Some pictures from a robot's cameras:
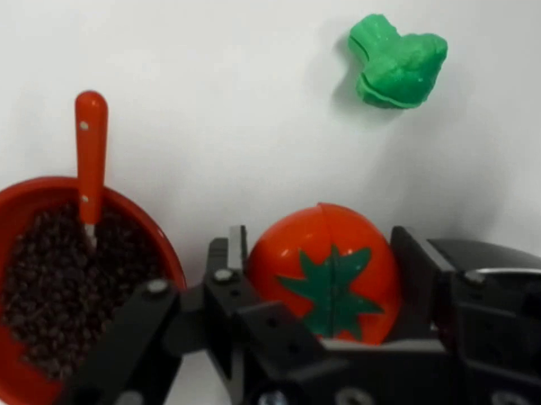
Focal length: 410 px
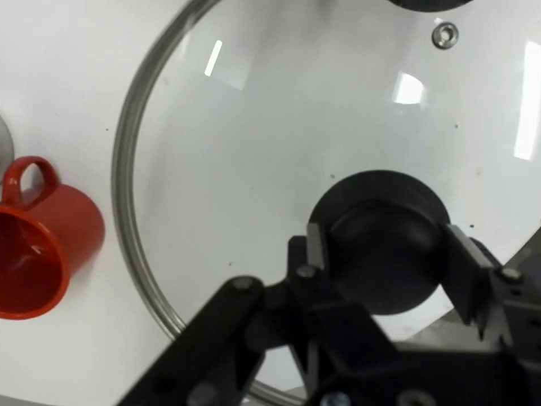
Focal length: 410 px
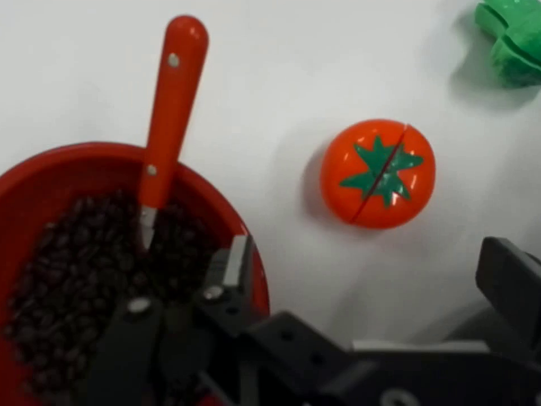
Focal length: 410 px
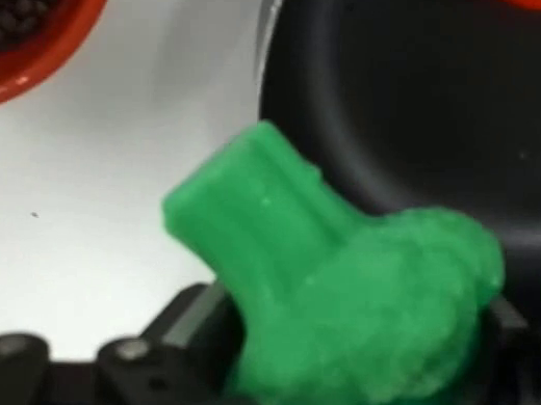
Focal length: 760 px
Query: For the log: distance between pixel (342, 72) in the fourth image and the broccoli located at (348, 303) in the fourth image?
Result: 20.8 centimeters.
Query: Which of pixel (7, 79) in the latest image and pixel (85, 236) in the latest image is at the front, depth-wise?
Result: Pixel (7, 79) in the latest image.
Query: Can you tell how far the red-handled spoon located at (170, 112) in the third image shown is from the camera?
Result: 17.5 centimeters.
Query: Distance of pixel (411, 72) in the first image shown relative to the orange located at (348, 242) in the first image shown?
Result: 13.9 centimeters.
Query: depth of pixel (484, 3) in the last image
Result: 31.6 centimeters.
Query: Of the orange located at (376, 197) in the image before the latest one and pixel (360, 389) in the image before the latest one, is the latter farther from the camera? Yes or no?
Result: No.
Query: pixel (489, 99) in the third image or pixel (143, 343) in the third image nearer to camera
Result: Pixel (143, 343) in the third image.
